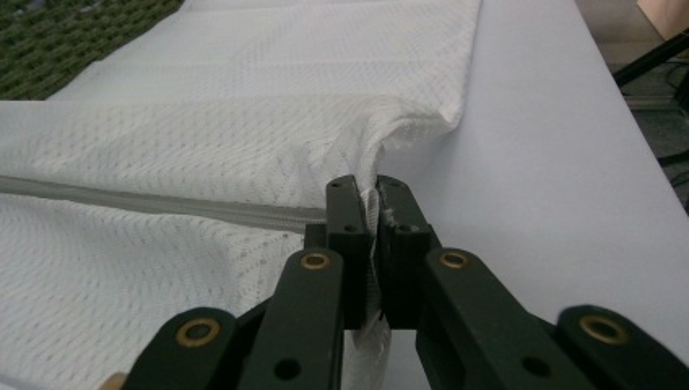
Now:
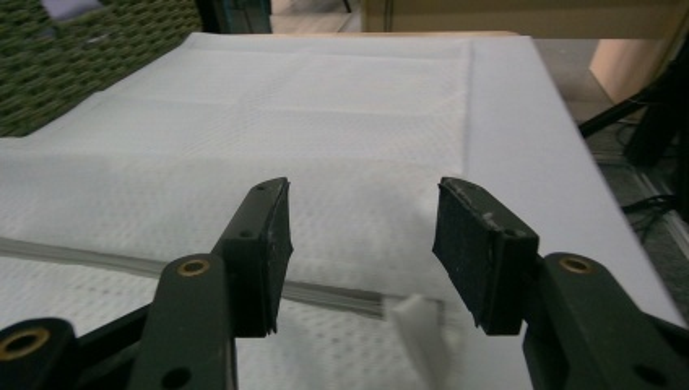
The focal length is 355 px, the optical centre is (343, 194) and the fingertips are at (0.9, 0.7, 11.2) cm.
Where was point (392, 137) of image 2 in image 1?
[386, 82]
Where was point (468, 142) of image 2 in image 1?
[470, 81]
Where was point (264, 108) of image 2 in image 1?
[257, 64]
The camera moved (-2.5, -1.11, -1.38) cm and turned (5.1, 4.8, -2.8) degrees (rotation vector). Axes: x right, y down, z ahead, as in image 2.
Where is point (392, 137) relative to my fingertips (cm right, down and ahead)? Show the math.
Match in image 1: (386, 82)
Lens distortion: small
Without the rotation = (386, 82) rotated by (-5.1, -4.8, 2.8) degrees = (360, 118)
Shift in x = 360 − 392 = -32 px
Pixels from centre = 360 − 343 = 17 px
Depth = (focal length × move right − pixels from centre × move ahead) / shift = (355 × (-2.5) − 17 × (-1.38)) / (-32) = (-887.5 − (-23.46)) / (-32) = -864.04 / (-32) = 27.0 cm
Right of the camera = (x − centre x) × depth / focal length = (392 − 343) × 27.0 / 355 = 3.7 cm
Down from the camera = (y − centre y) × depth / focal length = (137 − 194) × 27.0 / 355 = -4.3 cm
Offset = (right, down, depth) − fingertips = (3.7, -4.3, 27.0) − (0.9, 0.7, 11.2) = (2.8, -5.0, 15.8) cm
If I closed now, would that point be between the fingertips? no
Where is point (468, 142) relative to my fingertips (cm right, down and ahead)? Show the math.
Match in image 1: (470, 81)
Lens distortion: small
Without the rotation = (470, 81) rotated by (-5.1, -4.8, 2.8) degrees = (439, 123)
Shift in x = 439 − 468 = -29 px
Pixels from centre = 439 − 343 = 96 px
Depth = (focal length × move right − pixels from centre × move ahead) / shift = (355 × (-2.5) − 96 × (-1.38)) / (-29) = (-887.5 − (-132.48)) / (-29) = -755.02 / (-29) = 26.0 cm
Right of the camera = (x − centre x) × depth / focal length = (468 − 343) × 26.0 / 355 = 9.2 cm
Down from the camera = (y − centre y) × depth / focal length = (142 − 194) × 26.0 / 355 = -3.8 cm
Offset = (right, down, depth) − fingertips = (9.2, -3.8, 26.0) − (0.9, 0.7, 11.2) = (8.3, -4.5, 14.8) cm
If I closed now, would that point be between the fingertips? no
